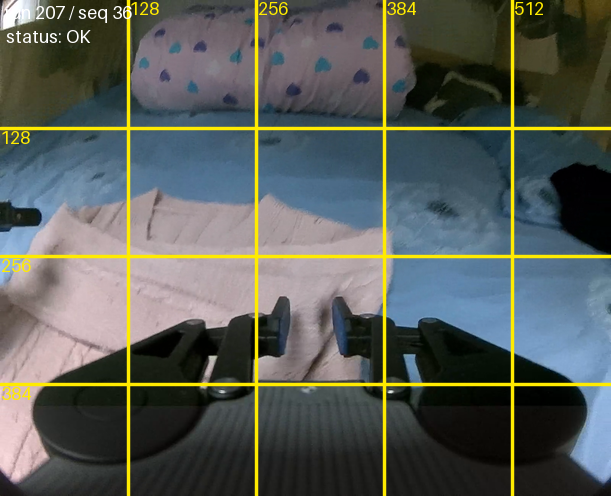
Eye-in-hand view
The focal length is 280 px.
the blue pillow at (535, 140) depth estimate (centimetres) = 50.2
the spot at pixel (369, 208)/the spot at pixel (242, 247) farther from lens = spot at pixel (369, 208)
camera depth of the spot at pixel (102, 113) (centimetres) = 88.9
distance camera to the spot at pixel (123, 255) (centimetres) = 23.5
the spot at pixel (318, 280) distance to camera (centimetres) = 24.3
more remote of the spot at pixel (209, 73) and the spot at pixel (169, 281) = spot at pixel (209, 73)
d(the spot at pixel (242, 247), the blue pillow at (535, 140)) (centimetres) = 69.7
